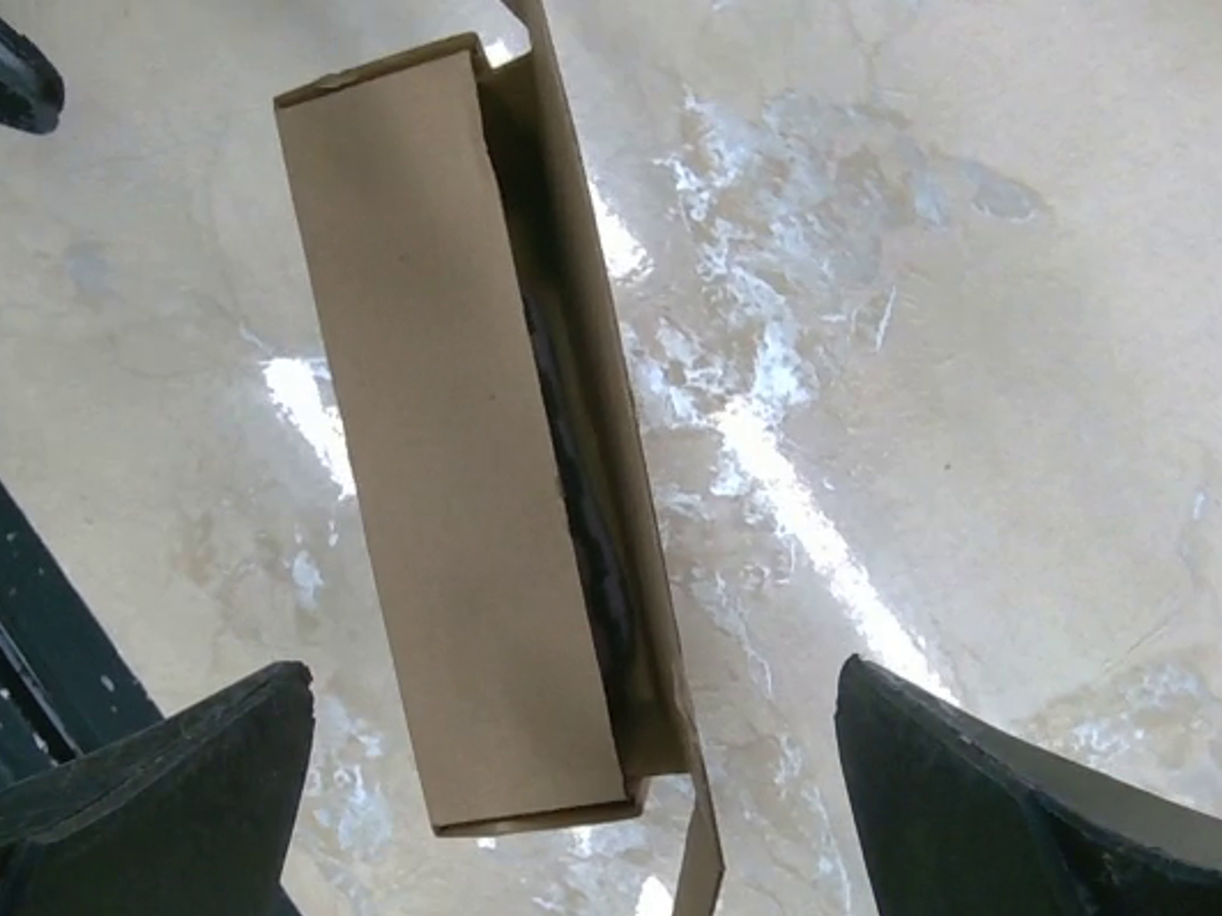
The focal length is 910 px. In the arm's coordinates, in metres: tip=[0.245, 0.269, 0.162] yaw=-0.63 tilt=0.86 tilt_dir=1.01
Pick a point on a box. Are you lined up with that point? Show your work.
Box: pixel (438, 185)
Spot straight below the gripper: (591, 640)
Error right in the image ≈ -0.035 m
Error up in the image ≈ 0.103 m
Image right, in the arm's axes = (cos(yaw), sin(yaw)) = (cos(-0.63), sin(-0.63)) = (0.808, -0.589)
Image up, in the arm's axes = (-sin(yaw), cos(yaw)) = (0.589, 0.808)
Move = error right × image right + error up × image up = -0.035 × (0.808, -0.589) + 0.103 × (0.589, 0.808) = (0.032, 0.104) m
Target = tip + move = (0.245, 0.269) + (0.032, 0.104) = (0.277, 0.373) m
Distance to move = √(0.032² + 0.104²) = 0.109 m
Lined up (within 0.02 m)? 0.109 ≥ 0.02, so no
